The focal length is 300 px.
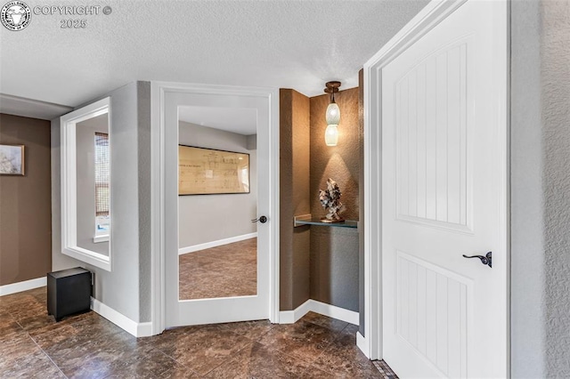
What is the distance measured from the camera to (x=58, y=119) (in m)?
3.49

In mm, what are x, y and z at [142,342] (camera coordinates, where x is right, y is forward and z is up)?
(-1099, 2297, -1189)

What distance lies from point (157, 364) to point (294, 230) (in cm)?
140

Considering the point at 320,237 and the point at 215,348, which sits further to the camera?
the point at 320,237

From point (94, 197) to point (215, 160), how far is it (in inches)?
62.1

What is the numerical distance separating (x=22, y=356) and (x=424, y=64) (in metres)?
3.26

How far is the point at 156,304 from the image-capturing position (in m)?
2.43

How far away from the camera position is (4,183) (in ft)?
10.9

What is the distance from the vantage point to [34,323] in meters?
2.64

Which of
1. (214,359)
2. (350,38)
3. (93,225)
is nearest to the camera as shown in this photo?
(350,38)

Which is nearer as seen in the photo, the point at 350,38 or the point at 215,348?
the point at 350,38

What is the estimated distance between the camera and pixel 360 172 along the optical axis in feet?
7.18

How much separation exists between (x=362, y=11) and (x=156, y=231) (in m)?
2.12

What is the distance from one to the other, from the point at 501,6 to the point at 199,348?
2.61m

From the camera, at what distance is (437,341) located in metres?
1.53

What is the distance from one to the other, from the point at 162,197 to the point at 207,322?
3.77 feet

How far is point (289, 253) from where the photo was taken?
263cm

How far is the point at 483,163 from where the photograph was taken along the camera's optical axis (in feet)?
4.09

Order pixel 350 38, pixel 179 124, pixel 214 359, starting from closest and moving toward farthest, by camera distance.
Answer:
1. pixel 350 38
2. pixel 214 359
3. pixel 179 124

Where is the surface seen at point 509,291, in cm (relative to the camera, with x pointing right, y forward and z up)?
(85, 112, -38)

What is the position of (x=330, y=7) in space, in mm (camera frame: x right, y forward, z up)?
(220, 1424, 874)

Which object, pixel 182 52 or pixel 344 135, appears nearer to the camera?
pixel 182 52

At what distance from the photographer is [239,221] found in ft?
8.55
